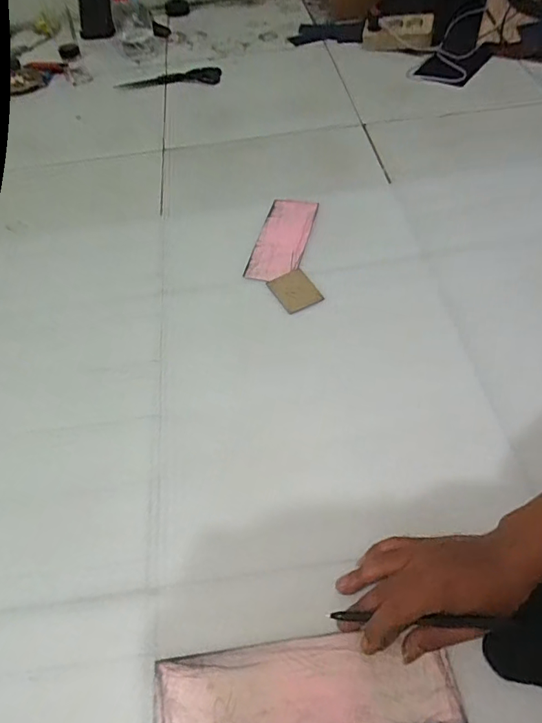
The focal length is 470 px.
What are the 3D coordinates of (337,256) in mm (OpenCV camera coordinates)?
(99, -155, 689)

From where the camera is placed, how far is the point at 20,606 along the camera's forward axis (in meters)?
0.45

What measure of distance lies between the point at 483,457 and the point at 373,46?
0.96 m

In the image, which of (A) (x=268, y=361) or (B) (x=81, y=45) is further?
(B) (x=81, y=45)

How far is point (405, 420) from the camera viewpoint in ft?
1.79

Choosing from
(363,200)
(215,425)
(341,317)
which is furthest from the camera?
(363,200)

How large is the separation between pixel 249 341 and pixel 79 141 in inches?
24.51

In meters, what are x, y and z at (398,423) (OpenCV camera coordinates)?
(0.148, 0.072, 0.544)

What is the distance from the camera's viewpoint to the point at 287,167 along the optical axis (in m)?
0.84

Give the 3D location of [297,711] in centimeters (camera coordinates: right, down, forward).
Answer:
(2.2, 28.8, 38.4)

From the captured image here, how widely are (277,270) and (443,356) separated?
0.26 metres

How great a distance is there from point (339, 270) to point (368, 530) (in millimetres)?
367

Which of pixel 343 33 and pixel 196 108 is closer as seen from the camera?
pixel 196 108

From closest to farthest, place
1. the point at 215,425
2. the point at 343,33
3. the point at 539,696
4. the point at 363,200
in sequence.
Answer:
the point at 539,696 → the point at 215,425 → the point at 363,200 → the point at 343,33

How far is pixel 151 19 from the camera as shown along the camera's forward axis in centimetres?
115.2

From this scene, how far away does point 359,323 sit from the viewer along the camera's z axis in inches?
24.82

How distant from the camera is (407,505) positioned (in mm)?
483

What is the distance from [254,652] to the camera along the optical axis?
41.2 cm

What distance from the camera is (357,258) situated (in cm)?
67.8

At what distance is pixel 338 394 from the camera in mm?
565

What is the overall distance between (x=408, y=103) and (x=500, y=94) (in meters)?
0.19

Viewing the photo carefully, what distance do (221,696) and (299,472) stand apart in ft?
0.70

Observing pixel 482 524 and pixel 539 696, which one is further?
pixel 482 524
